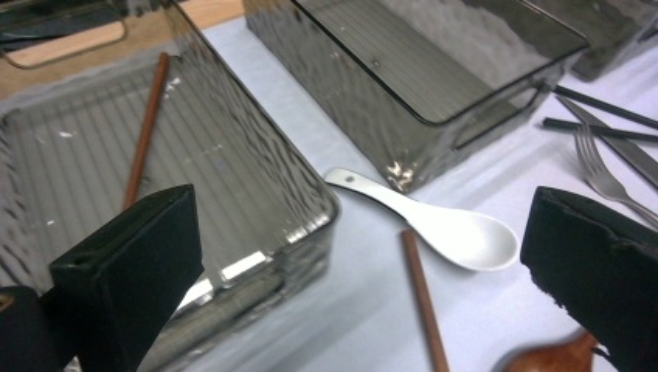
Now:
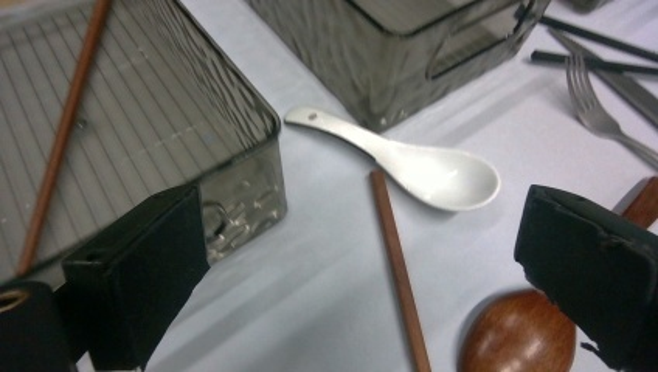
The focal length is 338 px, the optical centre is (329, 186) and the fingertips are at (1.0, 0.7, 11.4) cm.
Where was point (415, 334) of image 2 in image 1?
out of view
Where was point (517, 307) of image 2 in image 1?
[538, 363]
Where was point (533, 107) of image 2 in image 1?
[545, 170]
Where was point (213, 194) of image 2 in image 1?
[283, 263]
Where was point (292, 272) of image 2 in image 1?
[335, 322]
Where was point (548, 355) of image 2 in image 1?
out of view
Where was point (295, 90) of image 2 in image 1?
[332, 151]
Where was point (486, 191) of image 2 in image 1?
[507, 254]
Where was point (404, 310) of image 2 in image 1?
[436, 363]
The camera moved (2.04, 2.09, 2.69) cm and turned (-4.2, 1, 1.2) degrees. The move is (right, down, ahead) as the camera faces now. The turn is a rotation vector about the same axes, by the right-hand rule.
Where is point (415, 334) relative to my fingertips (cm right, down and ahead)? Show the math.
Same point in image 1: out of view, so can't triangulate
Estimated depth ≈ 16.0 cm
Right of the camera = (x - centre x) * depth / focal length = (415 - 329) * 16.0 / 338 = 4.1 cm
Down from the camera = (y - centre y) * depth / focal length = (334 - 186) * 16.0 / 338 = 7.0 cm
From the fingertips = (right, down, depth) - fingertips = (4.1, 7.0, 16.0) - (1.0, 0.7, 11.4) = (3.1, 6.3, 4.6) cm
Between the fingers? no
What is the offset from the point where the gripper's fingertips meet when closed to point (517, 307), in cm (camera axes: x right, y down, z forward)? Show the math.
Same point in image 1: (538, 363)
Lens distortion: small
Without the rotation = (538, 363) rotated by (4.2, -1, -1.2) degrees = (526, 327)
Shift in y = 327 - 307 = 20 px
Pixels from centre = 327 - 186 = 141 px
Depth = (focal length * move down - pixels from centre * move ahead) / shift = (338 * 2.09 - 141 * 2.69) / 20 = (706.42 - 379.29) / 20 = 327.13 / 20 = 16.4 cm
Right of the camera = (x - centre x) * depth / focal length = (517 - 329) * 16.4 / 338 = 9.1 cm
Down from the camera = (y - centre y) * depth / focal length = (307 - 186) * 16.4 / 338 = 5.9 cm
From the fingertips = (right, down, depth) - fingertips = (9.1, 5.9, 16.4) - (1.0, 0.7, 11.4) = (8.1, 5.2, 5.0) cm
Between the fingers? no
